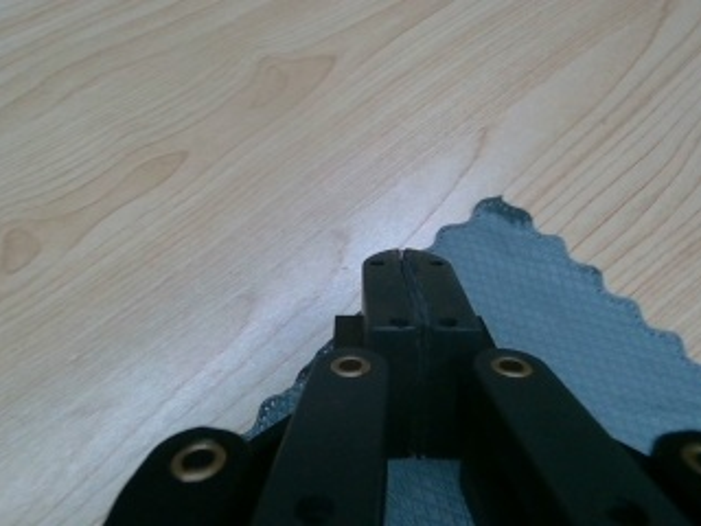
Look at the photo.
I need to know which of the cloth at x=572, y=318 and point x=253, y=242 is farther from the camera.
point x=253, y=242
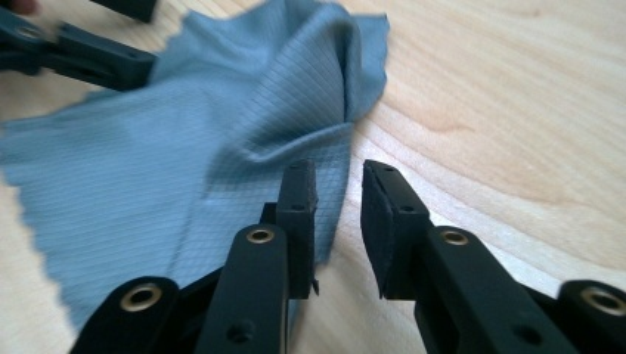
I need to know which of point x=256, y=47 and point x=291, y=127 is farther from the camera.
point x=256, y=47
